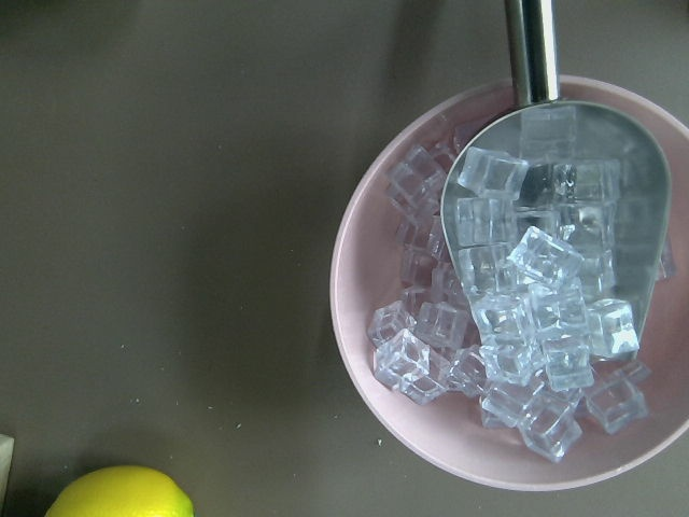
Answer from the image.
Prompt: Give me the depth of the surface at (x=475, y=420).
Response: 29.3 cm.

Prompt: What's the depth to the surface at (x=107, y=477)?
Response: 32.1 cm.

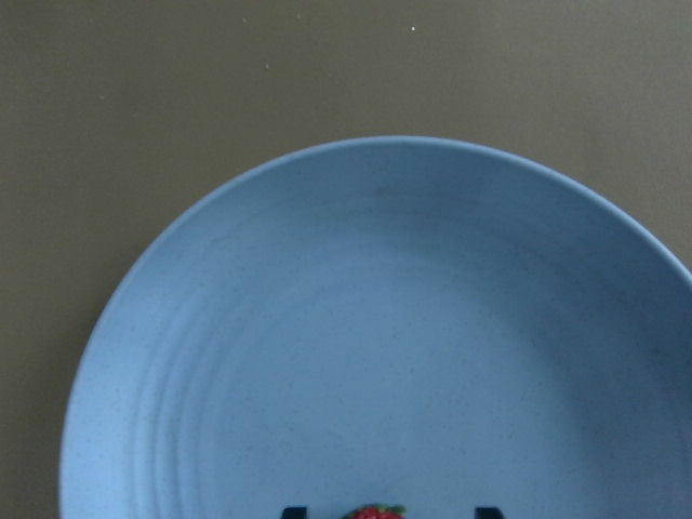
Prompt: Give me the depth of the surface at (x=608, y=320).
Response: 16.3 cm.

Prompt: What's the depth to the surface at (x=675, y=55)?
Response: 17.8 cm.

